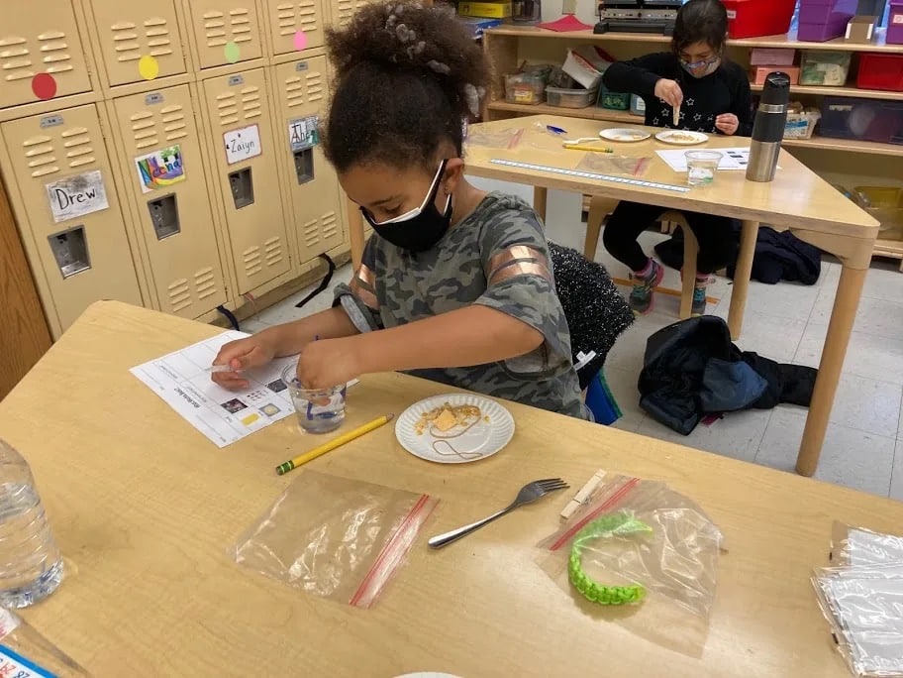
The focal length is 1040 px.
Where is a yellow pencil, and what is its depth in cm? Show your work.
Position in the image: (333, 444)
Endpoints: (276, 472), (394, 415)
Size in pixels = sqrt((394 - 276)**2 + (472 - 415)**2) = 131 px
Actual size ~ 13.9 cm
Depth = focal length * actual size / size in pixels = 1040 * 13.9 / 131 = 110.4 cm
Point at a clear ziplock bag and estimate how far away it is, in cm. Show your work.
Position in the image: (335, 536)
Endpoints: (234, 550), (424, 522)
Size in pixels = sqrt((424 - 234)**2 + (550 - 522)**2) = 192 px
Actual size ~ 18.4 cm
Depth = focal length * actual size / size in pixels = 1040 * 18.4 / 192 = 99.7 cm
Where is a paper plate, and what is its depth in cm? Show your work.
Position in the image: (455, 437)
Endpoints: (395, 433), (513, 427)
Size in pixels = sqrt((513 - 395)**2 + (433 - 427)**2) = 118 px
Actual size ~ 12.7 cm
Depth = focal length * actual size / size in pixels = 1040 * 12.7 / 118 = 111.9 cm
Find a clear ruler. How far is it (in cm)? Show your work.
Position in the image: (592, 175)
Endpoints: (491, 160), (689, 189)
Size in pixels = sqrt((689 - 491)**2 + (189 - 160)**2) = 200 px
Actual size ~ 39.9 cm
Depth = focal length * actual size / size in pixels = 1040 * 39.9 / 200 = 207.5 cm
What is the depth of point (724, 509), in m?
1.011
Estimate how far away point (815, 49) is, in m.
2.849
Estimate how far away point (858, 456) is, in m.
2.065
